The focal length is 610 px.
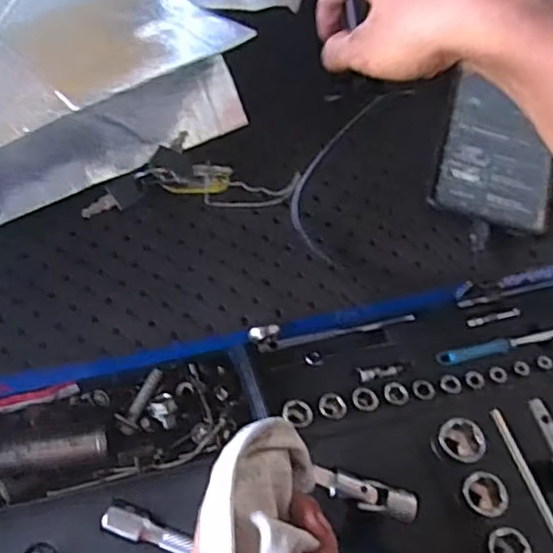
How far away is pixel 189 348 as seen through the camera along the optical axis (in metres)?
0.377

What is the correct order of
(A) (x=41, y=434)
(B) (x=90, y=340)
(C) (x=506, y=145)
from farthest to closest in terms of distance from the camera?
(C) (x=506, y=145)
(A) (x=41, y=434)
(B) (x=90, y=340)

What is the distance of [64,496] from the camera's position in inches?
14.68

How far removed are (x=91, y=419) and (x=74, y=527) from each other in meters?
0.080

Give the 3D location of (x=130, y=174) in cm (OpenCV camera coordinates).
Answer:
(-10.2, -6.9, 41.6)

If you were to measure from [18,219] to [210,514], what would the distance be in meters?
0.224

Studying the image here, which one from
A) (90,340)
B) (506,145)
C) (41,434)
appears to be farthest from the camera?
(506,145)

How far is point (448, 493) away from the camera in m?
0.428

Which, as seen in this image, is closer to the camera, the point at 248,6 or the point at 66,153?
the point at 66,153

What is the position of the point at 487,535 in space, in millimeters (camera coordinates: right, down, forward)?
(134, 170, 415)

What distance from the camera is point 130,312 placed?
37.2 centimetres

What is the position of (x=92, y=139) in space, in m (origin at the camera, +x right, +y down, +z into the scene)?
(-0.128, -0.094, 0.416)

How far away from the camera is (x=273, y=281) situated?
410 mm

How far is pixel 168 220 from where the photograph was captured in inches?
16.15

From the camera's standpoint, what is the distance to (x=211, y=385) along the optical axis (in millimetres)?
453

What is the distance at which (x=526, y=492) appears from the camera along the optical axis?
44.5 cm

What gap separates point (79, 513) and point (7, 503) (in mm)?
51

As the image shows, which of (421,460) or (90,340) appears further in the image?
(421,460)

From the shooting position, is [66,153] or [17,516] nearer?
[17,516]

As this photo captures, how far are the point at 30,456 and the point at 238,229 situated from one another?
21.0 cm

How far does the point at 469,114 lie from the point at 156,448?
1.085ft

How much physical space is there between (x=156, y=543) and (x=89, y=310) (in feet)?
0.518

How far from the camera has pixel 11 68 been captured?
0.415m
